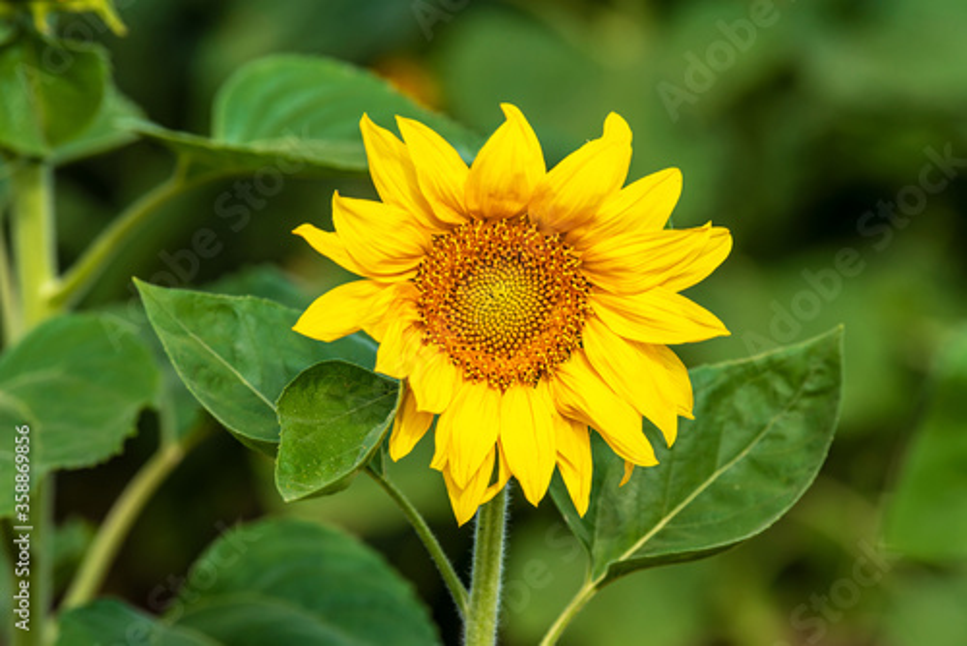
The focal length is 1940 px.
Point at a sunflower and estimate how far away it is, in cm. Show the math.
Position in the image: (519, 302)
Edge pixels: (337, 194), (689, 414)
Apparent size = √((689 − 337)² + (414 − 194)²) = 415 px
Actual size ≈ 13.0 cm
Depth = focal length × actual size ÷ apparent size = 1940 × 13.0 ÷ 415 = 60.8 cm
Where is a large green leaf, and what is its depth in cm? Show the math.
Position in the image: (298, 118)
Edge pixels: (147, 134), (472, 134)
Apparent size = 472 − 147 = 325 px
Actual size ≈ 13.6 cm
Depth = focal length × actual size ÷ apparent size = 1940 × 13.6 ÷ 325 = 81.2 cm
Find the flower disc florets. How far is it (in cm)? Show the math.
Position in the image: (501, 300)
Edge pixels: (432, 250), (575, 349)
Apparent size = √((575 − 432)² + (349 − 250)²) = 174 px
Actual size ≈ 5.6 cm
Depth = focal length × actual size ÷ apparent size = 1940 × 5.6 ÷ 174 = 62.4 cm
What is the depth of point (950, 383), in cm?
93.6
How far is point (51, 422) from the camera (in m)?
0.746
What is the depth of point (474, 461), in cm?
59.0
